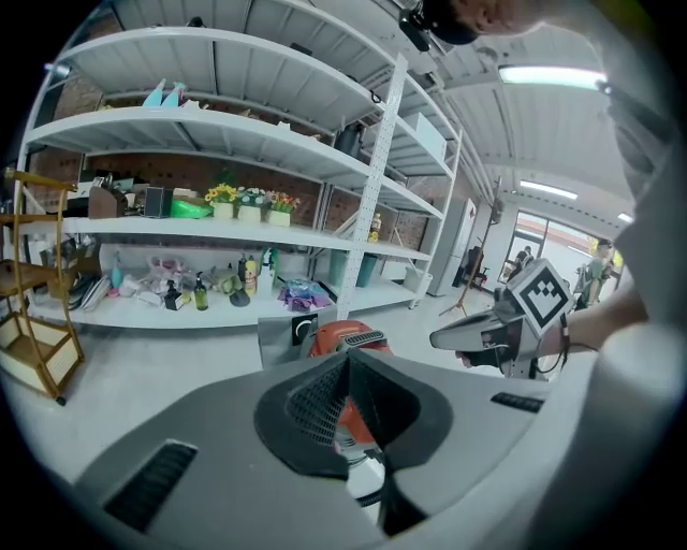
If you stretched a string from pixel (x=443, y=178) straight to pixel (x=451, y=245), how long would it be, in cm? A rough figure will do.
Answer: 130 centimeters
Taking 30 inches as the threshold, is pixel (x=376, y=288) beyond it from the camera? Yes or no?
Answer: yes
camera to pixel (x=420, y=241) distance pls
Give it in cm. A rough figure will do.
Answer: 255 centimeters
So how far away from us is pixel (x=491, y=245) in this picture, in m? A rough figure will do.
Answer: 3.84 meters
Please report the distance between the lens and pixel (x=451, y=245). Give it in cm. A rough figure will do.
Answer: 208 centimeters
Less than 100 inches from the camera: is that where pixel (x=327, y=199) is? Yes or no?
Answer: yes
